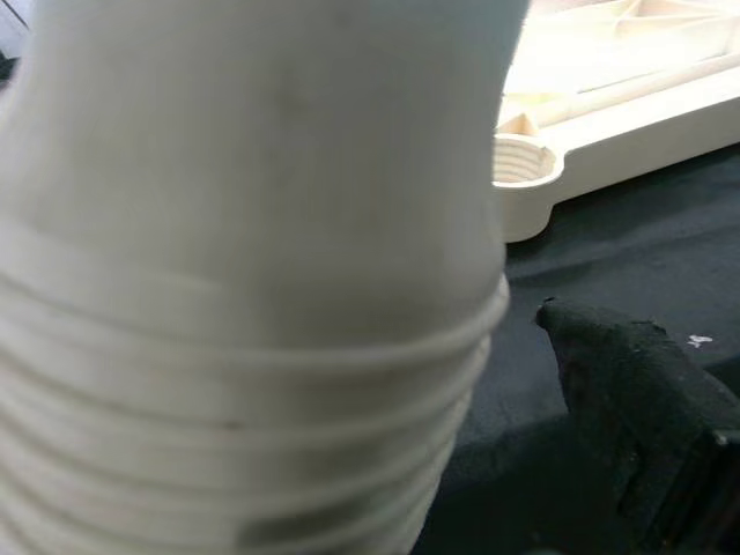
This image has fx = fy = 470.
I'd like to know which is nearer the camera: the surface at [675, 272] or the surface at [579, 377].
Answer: surface at [579, 377]
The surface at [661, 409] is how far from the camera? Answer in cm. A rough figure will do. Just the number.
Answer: 7
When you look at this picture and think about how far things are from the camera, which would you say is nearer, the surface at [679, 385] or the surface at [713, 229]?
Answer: surface at [679, 385]
